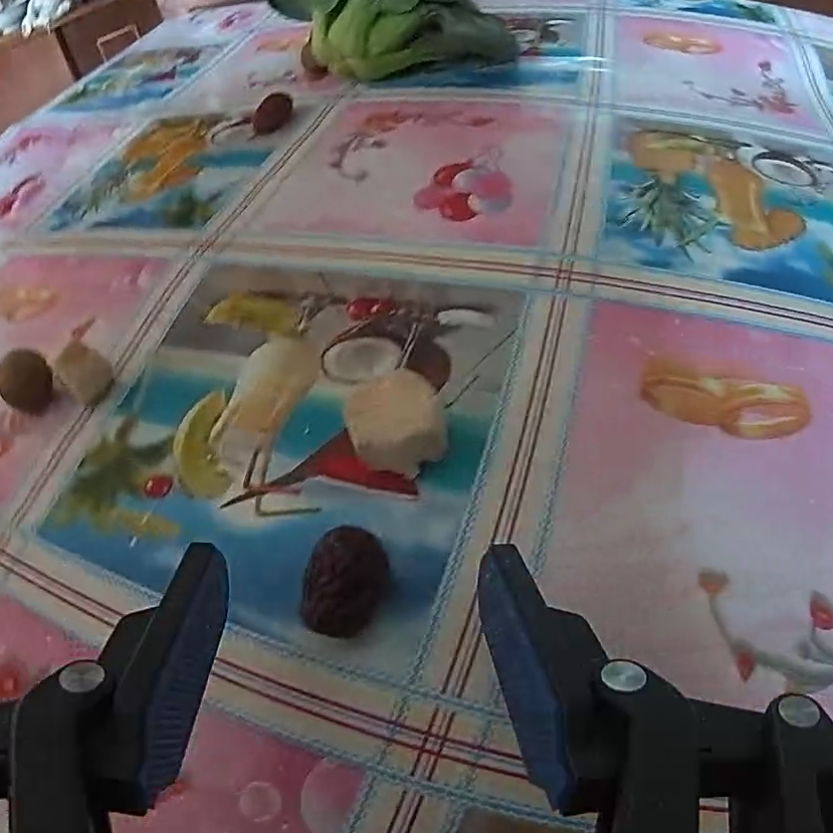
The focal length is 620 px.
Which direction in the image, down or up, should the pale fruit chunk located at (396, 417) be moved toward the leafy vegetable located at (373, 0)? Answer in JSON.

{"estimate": "up"}

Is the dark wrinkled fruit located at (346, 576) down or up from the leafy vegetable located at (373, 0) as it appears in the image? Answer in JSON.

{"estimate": "down"}

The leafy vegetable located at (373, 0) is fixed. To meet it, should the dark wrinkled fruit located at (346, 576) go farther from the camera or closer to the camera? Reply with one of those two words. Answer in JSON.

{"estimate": "farther"}

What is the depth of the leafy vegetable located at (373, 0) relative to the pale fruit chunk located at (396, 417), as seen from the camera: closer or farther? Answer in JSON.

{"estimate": "farther"}

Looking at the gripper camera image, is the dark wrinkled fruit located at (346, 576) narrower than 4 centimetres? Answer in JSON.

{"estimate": true}

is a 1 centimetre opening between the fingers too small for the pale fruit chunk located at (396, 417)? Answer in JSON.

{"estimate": true}

